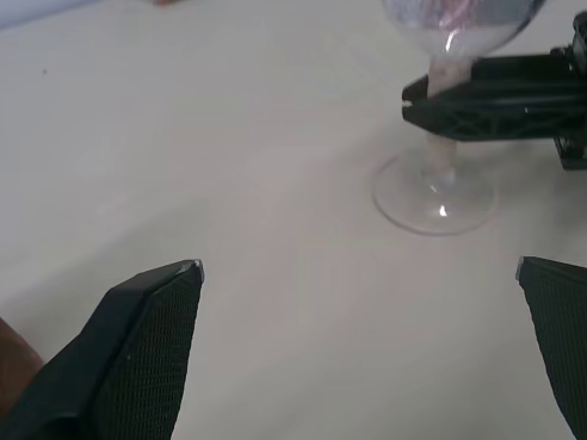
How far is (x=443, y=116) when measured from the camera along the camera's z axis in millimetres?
202

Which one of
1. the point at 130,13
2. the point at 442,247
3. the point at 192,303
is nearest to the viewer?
the point at 192,303

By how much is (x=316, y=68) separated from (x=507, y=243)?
0.221 m

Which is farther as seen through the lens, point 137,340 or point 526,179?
point 526,179

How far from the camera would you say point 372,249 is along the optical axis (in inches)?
9.05

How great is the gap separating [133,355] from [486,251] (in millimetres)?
189

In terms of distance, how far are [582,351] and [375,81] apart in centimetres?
30.1

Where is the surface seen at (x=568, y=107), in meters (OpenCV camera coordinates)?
(0.114, -0.047, 0.188)

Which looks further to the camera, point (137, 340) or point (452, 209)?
point (452, 209)

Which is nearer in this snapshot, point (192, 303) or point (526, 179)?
point (192, 303)

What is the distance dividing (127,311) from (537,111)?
0.603 ft

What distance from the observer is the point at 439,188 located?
0.254 metres

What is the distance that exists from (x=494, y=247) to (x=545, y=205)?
0.042 m

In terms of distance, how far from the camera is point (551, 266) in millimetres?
90

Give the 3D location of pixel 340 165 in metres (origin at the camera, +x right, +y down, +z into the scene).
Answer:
(0.028, -0.033, 0.281)

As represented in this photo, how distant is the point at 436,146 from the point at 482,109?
0.141 feet

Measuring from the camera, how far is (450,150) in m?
0.237

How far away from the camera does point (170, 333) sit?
0.083 meters

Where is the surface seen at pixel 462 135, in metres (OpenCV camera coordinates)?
(0.076, -0.038, 0.207)

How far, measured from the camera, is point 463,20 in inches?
6.75

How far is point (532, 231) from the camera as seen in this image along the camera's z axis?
0.729 ft

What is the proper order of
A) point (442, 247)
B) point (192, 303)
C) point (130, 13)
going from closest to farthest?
point (192, 303) < point (442, 247) < point (130, 13)

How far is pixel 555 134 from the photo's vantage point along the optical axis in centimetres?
19.8
